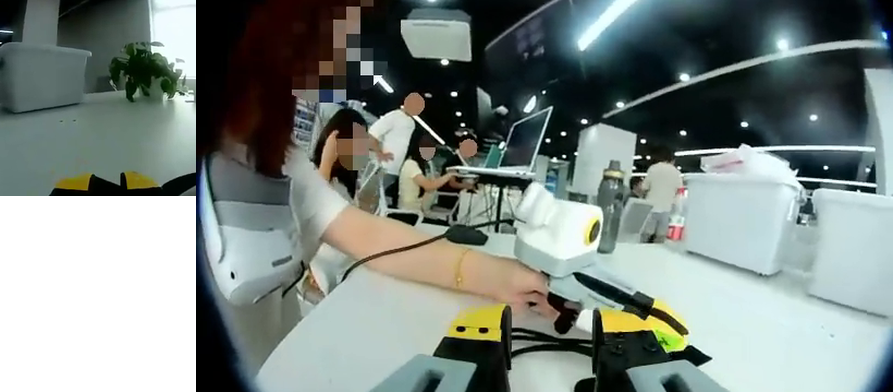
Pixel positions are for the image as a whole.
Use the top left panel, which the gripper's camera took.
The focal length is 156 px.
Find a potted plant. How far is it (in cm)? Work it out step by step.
Position in the image: (147, 68)
Endpoints: (109, 74), (172, 68)
Apparent size = sqrt((172 - 109)**2 + (74 - 68)**2) = 63 px
Actual size ~ 32.9 cm
Depth = focal length * actual size / apparent size = 156 * 32.9 / 63 = 81.5 cm
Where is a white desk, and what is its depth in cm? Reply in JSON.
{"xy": [15, 154], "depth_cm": 20.2}
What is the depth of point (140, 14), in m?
2.434
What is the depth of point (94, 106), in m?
0.639
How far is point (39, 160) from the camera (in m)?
0.192
